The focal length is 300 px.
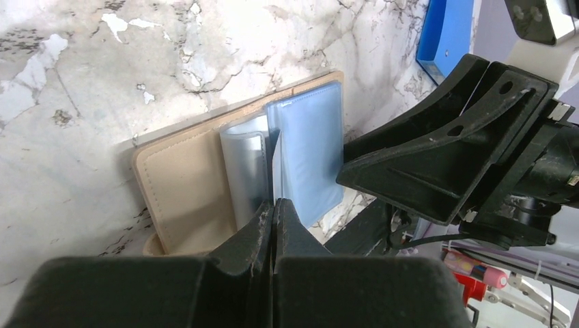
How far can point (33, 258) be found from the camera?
0.336ft

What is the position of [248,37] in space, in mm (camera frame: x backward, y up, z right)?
(-152, 67, -23)

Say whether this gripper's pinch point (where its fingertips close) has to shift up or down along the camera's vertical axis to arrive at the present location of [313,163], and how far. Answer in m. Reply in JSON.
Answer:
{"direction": "up", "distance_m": 0.021}

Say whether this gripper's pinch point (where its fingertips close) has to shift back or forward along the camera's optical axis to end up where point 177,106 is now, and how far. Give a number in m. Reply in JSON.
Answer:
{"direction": "back", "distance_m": 0.018}

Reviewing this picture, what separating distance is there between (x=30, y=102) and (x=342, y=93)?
0.568 feet

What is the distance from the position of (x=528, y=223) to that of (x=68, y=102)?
415mm

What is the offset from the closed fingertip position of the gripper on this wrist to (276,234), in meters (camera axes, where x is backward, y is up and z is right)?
(0.051, -0.003, 0.002)

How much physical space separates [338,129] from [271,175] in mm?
77

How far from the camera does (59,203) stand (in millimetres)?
104

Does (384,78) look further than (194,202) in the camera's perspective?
Yes

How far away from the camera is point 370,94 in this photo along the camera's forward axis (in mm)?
268

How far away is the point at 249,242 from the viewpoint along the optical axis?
0.089 metres

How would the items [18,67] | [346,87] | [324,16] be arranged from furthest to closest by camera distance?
[346,87] → [324,16] → [18,67]

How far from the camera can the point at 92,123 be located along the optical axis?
0.107 meters

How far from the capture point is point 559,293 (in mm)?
659

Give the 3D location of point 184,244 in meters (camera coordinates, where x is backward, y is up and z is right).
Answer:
(-0.144, -0.037, -0.053)

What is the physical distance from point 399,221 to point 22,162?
14.58 inches

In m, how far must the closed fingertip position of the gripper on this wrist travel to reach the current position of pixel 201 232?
0.042

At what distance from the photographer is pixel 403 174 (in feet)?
0.643

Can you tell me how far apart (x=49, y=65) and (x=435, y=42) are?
34.4cm

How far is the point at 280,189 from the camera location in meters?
0.178

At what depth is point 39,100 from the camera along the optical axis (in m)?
0.094

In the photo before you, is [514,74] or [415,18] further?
[415,18]

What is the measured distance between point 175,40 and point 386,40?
0.210m

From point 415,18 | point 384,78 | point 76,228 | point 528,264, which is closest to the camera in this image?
point 76,228

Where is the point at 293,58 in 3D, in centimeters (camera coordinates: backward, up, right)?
(-18.1, 6.7, 0.1)

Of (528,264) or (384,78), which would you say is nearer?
(384,78)
